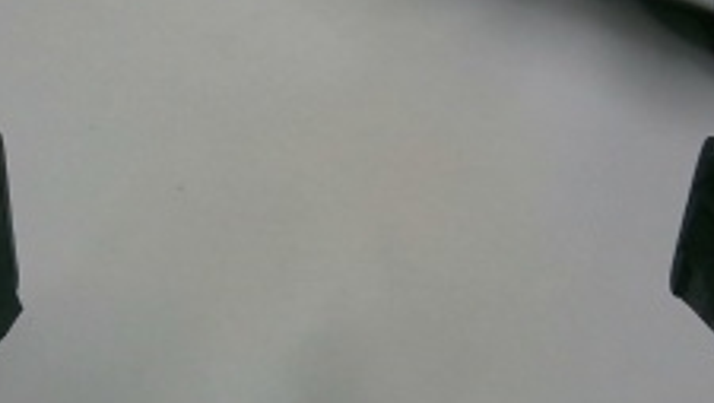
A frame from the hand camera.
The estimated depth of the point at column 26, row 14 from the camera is 31 centimetres.
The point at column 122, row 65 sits 30 centimetres from the camera.
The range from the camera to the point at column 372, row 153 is 30 centimetres.
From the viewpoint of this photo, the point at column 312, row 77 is 33 centimetres away.
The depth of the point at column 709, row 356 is 27 centimetres.
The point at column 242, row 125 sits 29 centimetres from the camera.
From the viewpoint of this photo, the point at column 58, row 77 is 28 centimetres away.
